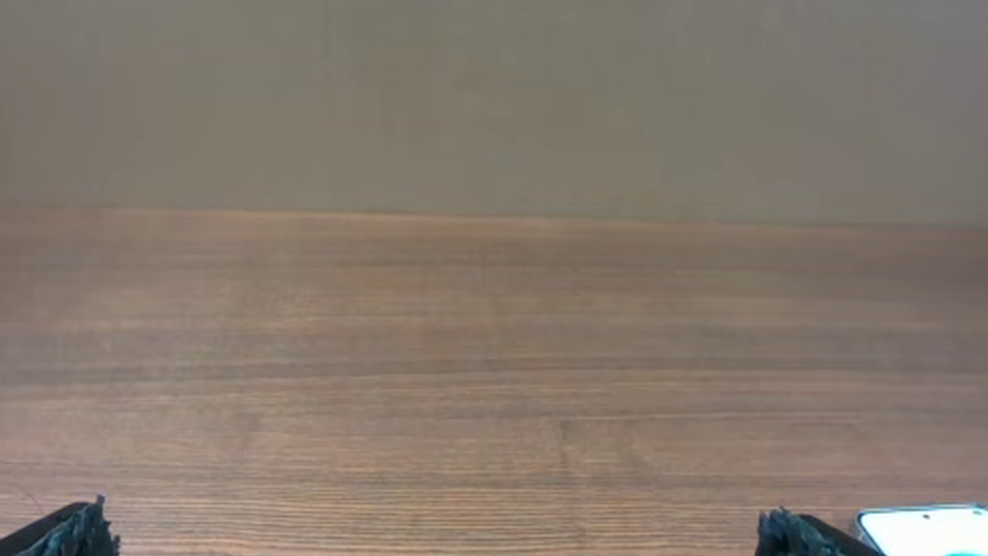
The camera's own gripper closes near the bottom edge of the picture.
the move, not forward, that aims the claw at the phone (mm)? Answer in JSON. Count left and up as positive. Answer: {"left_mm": -228, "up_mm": -164}
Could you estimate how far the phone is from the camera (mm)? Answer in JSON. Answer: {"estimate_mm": 311}
